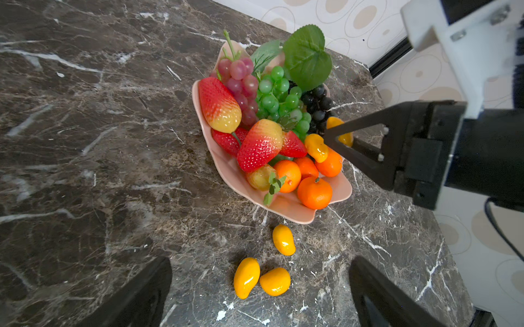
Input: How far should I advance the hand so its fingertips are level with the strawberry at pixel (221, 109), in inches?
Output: 5.0 in
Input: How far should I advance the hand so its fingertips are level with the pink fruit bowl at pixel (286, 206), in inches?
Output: 4.6 in
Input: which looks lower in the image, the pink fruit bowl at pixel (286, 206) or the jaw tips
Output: the jaw tips
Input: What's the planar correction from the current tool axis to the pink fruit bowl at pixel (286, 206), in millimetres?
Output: 35 mm to the right / 56 mm down
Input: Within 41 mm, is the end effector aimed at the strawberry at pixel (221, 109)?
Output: no
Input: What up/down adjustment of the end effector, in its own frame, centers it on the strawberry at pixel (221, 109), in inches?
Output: 2.0 in up
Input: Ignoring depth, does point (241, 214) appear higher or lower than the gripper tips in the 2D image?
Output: higher
